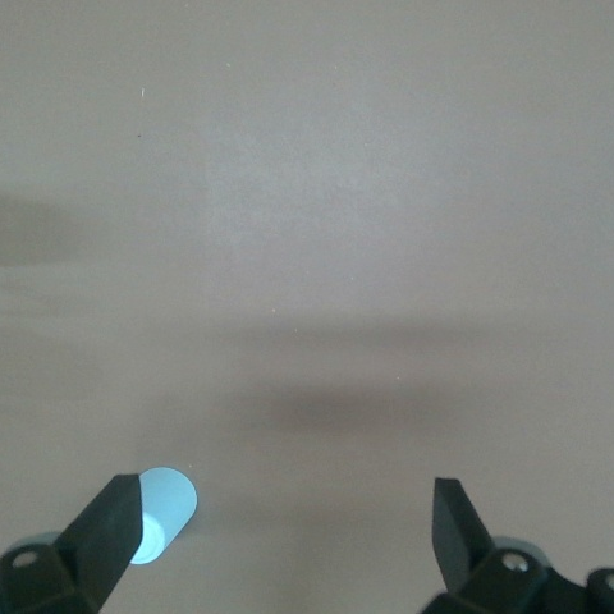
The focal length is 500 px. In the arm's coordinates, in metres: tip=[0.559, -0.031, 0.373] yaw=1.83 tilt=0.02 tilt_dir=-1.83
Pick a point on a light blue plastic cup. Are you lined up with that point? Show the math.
Light blue plastic cup: at (166, 491)
Spot straight below the gripper: (319, 327)
Error right in the image: about -0.166 m
Error up in the image: about -0.173 m
Image right, in the arm's axes = (cos(yaw), sin(yaw)) = (cos(1.83), sin(1.83)) = (-0.256, 0.967)
Image up, in the arm's axes = (-sin(yaw), cos(yaw)) = (-0.967, -0.256)
Move = error right * image right + error up * image up = -0.166 * (-0.256, 0.967) + (-0.173) * (-0.967, -0.256) = (0.210, -0.116) m
Goal = tip + move = (0.559, -0.031) + (0.210, -0.116) = (0.769, -0.147) m
Distance to move = sqrt(0.210^2 + (-0.116)^2) = 0.240 m
Lined up (within 0.02 m)? 0.240 >= 0.02, so no
